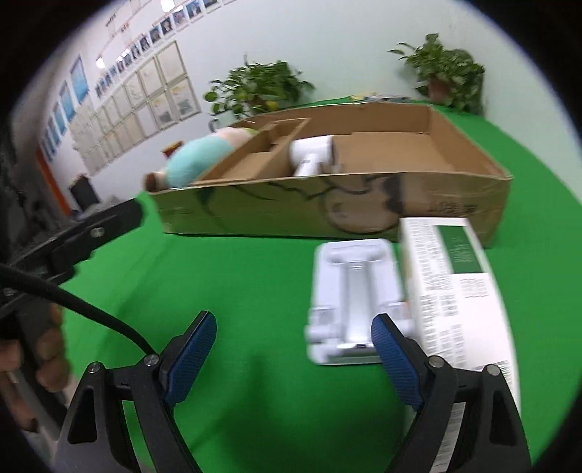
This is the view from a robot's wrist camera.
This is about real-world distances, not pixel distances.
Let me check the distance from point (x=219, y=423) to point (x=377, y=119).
about 53.9 centimeters
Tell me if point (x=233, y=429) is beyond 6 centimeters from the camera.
yes
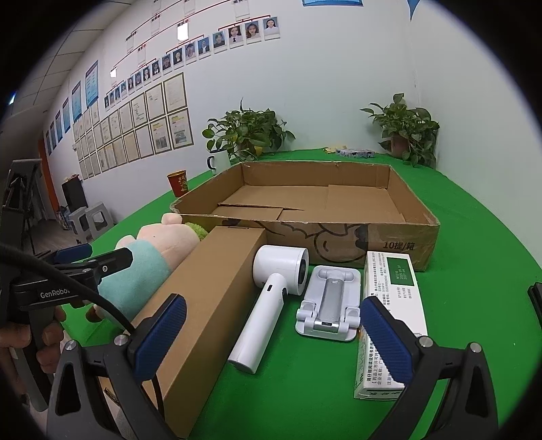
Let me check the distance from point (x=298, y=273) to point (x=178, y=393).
about 16.4 centimeters
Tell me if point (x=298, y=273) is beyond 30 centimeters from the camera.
no
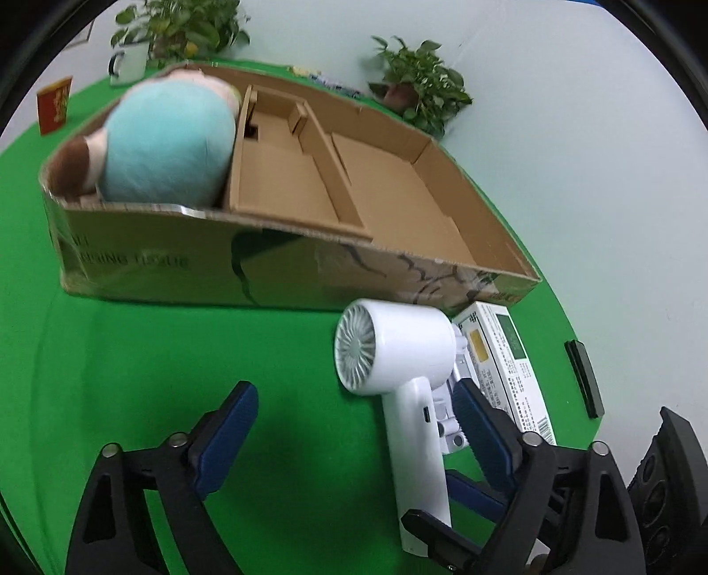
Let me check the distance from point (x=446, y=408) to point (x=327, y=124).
about 43.2 centimeters
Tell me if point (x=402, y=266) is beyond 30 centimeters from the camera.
no
